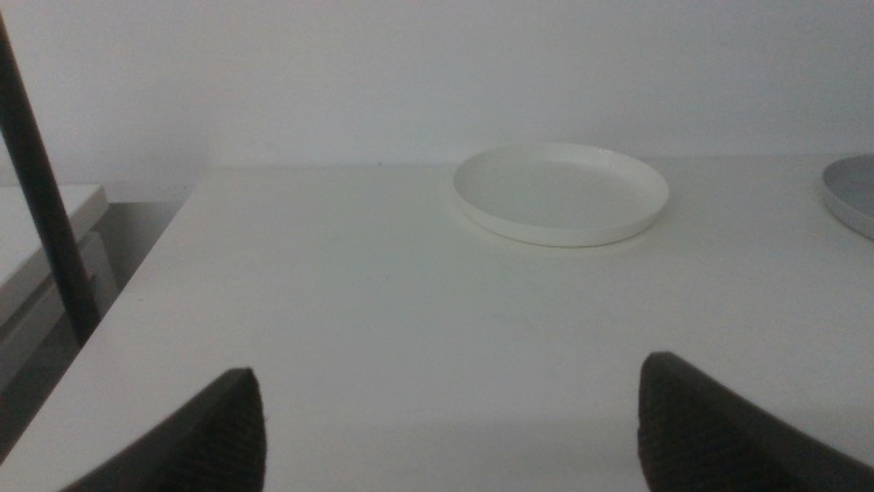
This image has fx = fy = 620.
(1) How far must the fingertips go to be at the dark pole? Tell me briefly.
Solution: About 38.1 centimetres from the dark pole.
